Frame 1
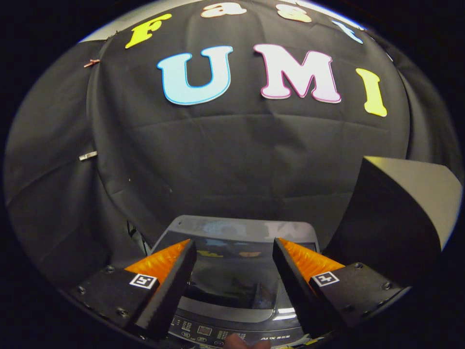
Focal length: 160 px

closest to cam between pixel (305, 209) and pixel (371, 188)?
Pixel (371, 188), by the look of it.

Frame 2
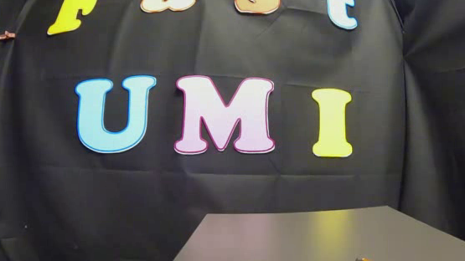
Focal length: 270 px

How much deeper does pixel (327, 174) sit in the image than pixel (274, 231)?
53.1 cm behind.

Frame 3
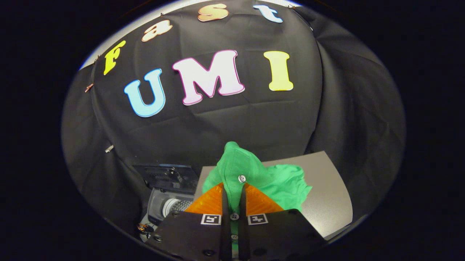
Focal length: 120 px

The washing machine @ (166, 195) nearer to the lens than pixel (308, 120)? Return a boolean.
true

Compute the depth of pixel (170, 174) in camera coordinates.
About 39.5 cm.

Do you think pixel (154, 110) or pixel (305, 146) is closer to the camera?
It's pixel (154, 110).

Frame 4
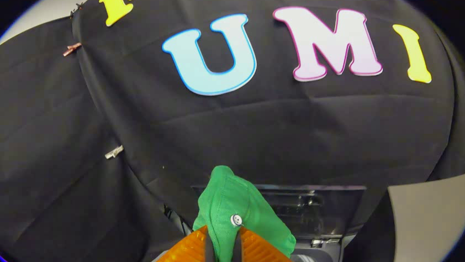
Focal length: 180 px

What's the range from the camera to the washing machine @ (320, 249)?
The washing machine @ (320, 249) sits about 30.8 cm away.

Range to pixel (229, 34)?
Depth: 54.2 cm.

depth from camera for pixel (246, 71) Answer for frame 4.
It's about 59.4 cm away.

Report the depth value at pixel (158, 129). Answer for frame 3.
Maybe 67.4 cm.

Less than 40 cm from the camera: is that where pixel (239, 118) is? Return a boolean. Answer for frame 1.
false

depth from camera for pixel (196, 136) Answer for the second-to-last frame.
About 73.7 cm from the camera.

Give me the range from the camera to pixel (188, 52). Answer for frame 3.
It's 44.7 cm away.

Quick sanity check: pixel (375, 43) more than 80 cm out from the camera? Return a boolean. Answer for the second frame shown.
true

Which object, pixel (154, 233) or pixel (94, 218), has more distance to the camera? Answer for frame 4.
Pixel (154, 233), by depth.

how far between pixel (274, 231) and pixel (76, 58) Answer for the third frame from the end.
That's roughly 105.9 cm.

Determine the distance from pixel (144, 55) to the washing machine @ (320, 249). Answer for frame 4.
Close to 96.0 cm.

